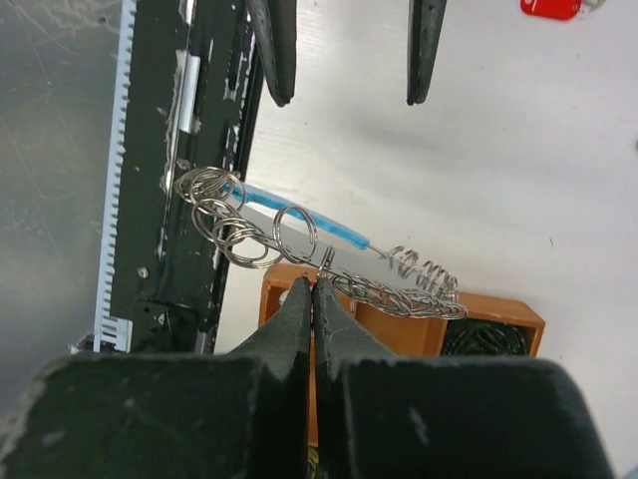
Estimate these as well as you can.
Would you say the spot at pixel (454, 158) sits under 800 mm away from the camera? True or false? True.
Is the spot at pixel (66, 148) more than 200 mm from where the picture was taken? True or false? True.
Which would the camera see as farther away: the spot at pixel (119, 210) or the spot at pixel (100, 410)? The spot at pixel (119, 210).
Please estimate how far the spot at pixel (634, 327) lies from the spot at pixel (66, 148). Use millimeters. 604 mm.
Please compare the spot at pixel (634, 327) and the spot at pixel (415, 391) and say which is nearer to the camera. The spot at pixel (415, 391).
Measure how far the spot at pixel (454, 259) and the spot at pixel (100, 410) are from each other. Use millimeters. 388 mm.
